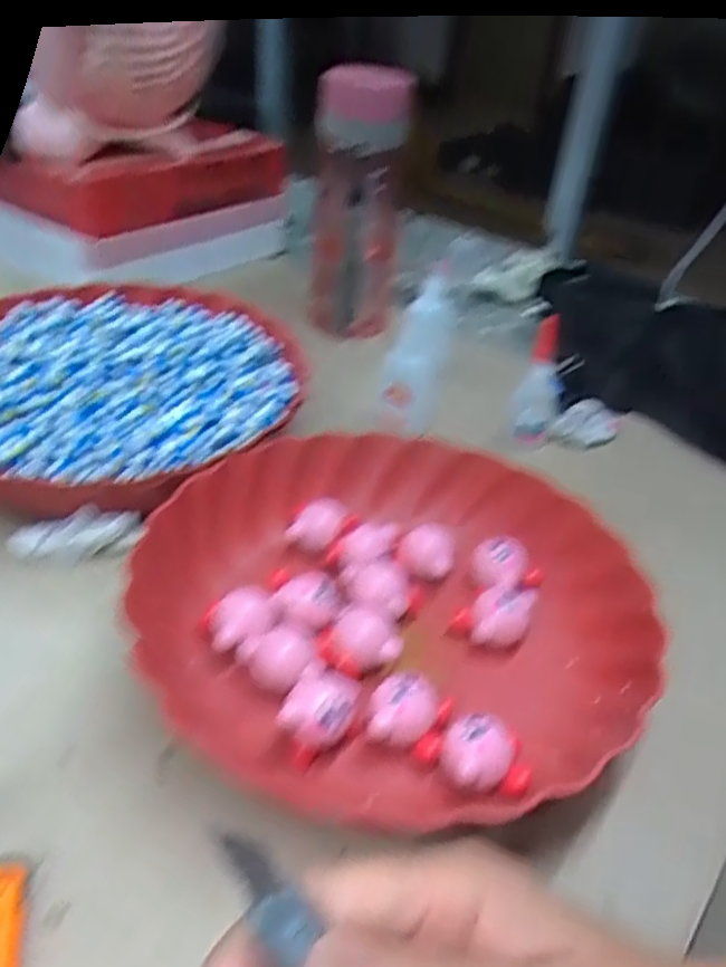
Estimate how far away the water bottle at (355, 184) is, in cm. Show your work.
Edges: (369, 64), (338, 336)
Real size ≈ 22.4 cm
Apparent size = √((369 − 338)² + (336 − 64)²) = 274 px
Focal length ≈ 770 px
Depth = focal length × real size ÷ apparent size = 770 × 22.4 ÷ 274 = 62.9 cm
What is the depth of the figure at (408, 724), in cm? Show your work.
Edges: (369, 697), (444, 727)
Real size ≈ 3.5 cm
Apparent size = √((444 − 369)² + (727 − 697)²) = 81 px
Depth = focal length × real size ÷ apparent size = 770 × 3.5 ÷ 81 = 33.3 cm
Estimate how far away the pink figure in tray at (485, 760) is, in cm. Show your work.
Edges: (439, 768), (529, 768)
Real size ≈ 3.7 cm
Apparent size = 529 − 439 = 90 px
Depth = focal length × real size ÷ apparent size = 770 × 3.7 ÷ 90 = 31.7 cm
